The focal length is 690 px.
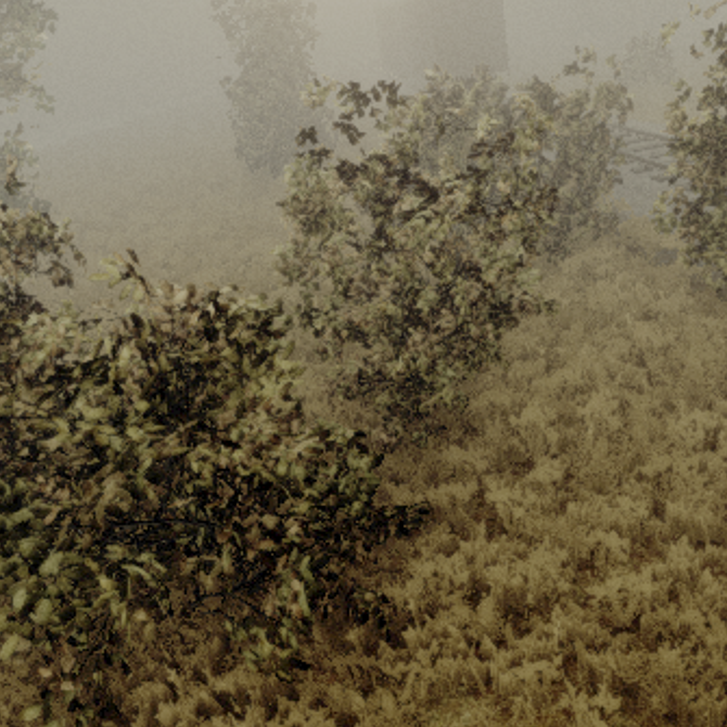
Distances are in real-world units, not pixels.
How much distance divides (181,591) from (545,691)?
3.51 m

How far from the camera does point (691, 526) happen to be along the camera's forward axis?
6787mm

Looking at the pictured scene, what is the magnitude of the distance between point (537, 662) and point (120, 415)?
3697 mm

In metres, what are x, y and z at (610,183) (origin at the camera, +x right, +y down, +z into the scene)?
(4.62, -3.38, 12.53)

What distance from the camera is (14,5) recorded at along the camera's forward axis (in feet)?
48.9

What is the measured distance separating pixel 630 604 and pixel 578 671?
909mm

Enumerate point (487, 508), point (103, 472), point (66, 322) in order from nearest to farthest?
point (103, 472), point (66, 322), point (487, 508)

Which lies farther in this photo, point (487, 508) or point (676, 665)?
point (487, 508)

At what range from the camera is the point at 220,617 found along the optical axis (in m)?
6.67

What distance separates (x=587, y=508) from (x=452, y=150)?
27.0 feet

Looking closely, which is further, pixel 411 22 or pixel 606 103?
pixel 411 22

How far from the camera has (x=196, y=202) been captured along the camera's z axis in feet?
76.7

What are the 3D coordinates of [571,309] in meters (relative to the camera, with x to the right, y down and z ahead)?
(3.61, -0.97, 11.78)

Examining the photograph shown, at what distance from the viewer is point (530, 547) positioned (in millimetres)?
6547

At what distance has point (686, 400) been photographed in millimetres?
8498

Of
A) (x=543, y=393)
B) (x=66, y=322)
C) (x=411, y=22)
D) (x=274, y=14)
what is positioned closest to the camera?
(x=66, y=322)

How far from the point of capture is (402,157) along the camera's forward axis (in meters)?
8.27

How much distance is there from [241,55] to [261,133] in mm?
3329

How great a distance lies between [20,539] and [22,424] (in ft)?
2.62

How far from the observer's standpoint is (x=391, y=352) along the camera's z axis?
24.7 ft

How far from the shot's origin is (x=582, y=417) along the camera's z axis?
859cm

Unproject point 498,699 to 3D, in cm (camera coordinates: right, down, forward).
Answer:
(111, 271, 575)

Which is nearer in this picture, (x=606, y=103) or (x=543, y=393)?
(x=543, y=393)
